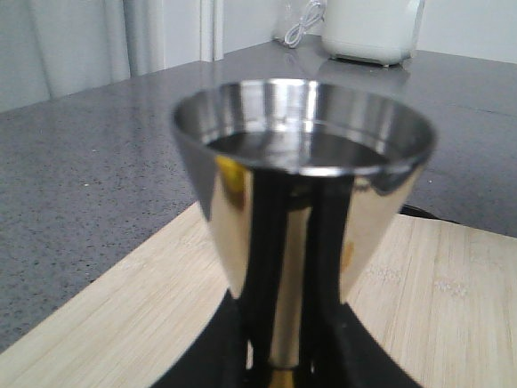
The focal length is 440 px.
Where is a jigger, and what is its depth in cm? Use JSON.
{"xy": [333, 182], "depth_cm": 6.1}
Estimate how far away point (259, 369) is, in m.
0.081
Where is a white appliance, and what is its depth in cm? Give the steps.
Location: (365, 30)
Endpoints: (323, 32), (417, 32)
Span in pixels = 417 - 323 = 94 px
True span ~ 20.6 cm
Depth = focal length * true span / span in pixels = 440 * 20.6 / 94 = 96.4 cm
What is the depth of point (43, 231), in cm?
31.5
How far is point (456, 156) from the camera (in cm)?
52.5
